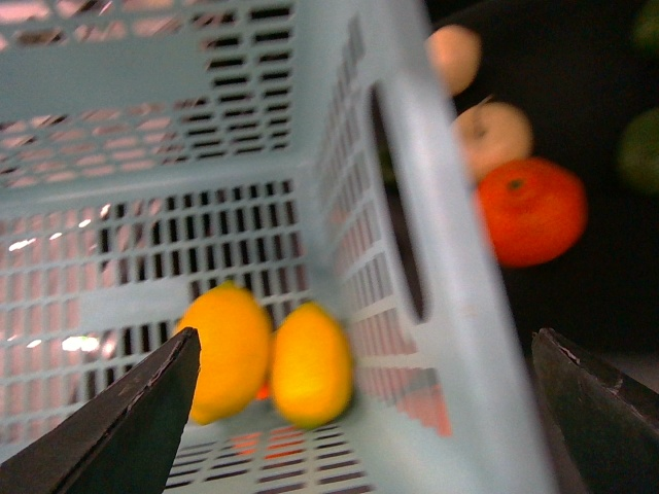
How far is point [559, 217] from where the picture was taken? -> 315 mm.
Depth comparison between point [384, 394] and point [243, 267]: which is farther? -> Point [243, 267].
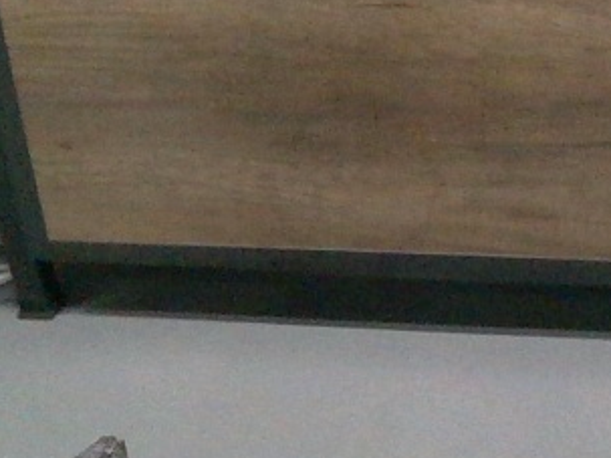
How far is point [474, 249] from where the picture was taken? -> 964 mm.
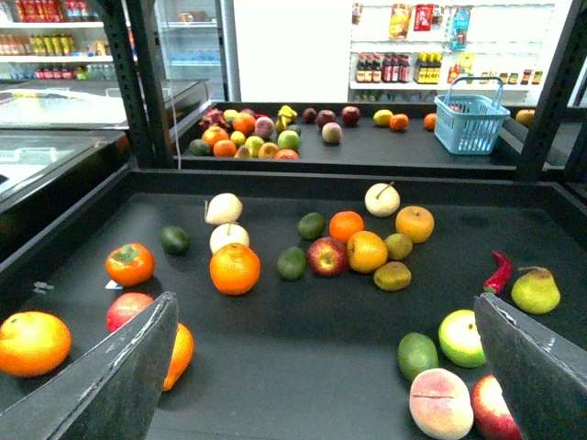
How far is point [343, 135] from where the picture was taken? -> 1600 mm.
